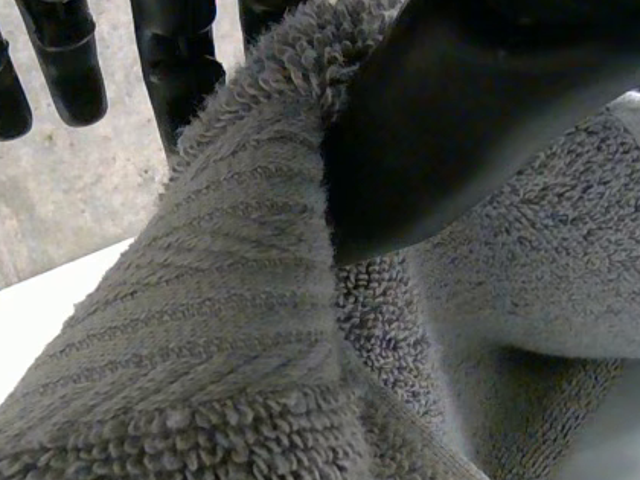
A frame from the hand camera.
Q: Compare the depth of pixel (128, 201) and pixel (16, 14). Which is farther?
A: pixel (128, 201)
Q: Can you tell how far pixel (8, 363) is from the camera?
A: approx. 45.7 centimeters
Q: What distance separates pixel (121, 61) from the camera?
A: approx. 76.7 centimeters
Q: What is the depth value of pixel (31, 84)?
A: approx. 68.6 centimeters
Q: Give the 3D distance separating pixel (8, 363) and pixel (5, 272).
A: approx. 26.0 centimeters
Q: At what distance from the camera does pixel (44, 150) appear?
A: approx. 70.5 centimeters
